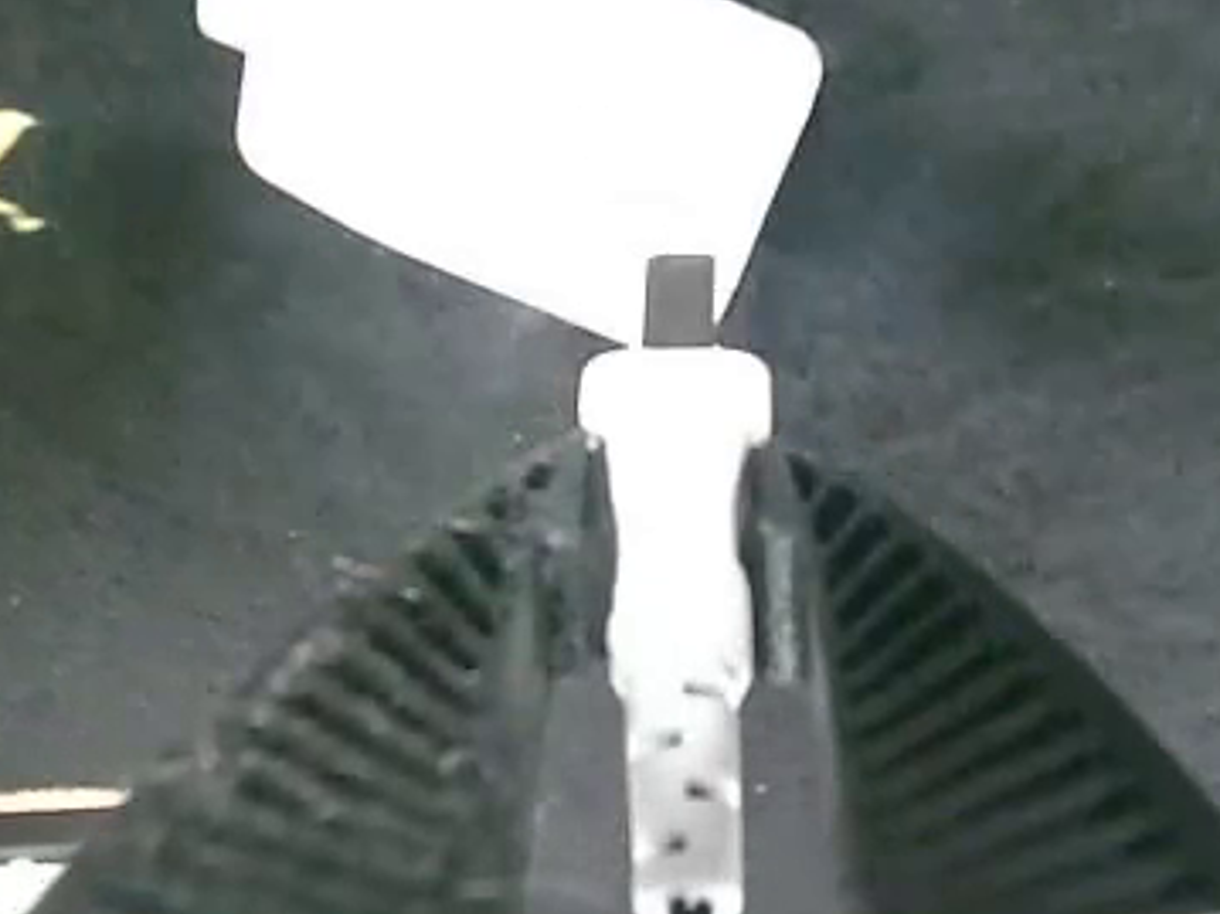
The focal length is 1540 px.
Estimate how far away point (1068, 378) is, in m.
0.168
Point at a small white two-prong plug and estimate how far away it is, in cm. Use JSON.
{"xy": [677, 514], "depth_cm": 11.9}
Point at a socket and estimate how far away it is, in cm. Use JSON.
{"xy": [521, 107], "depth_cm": 14.0}
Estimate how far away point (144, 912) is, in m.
0.079
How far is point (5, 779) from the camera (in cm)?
23.9
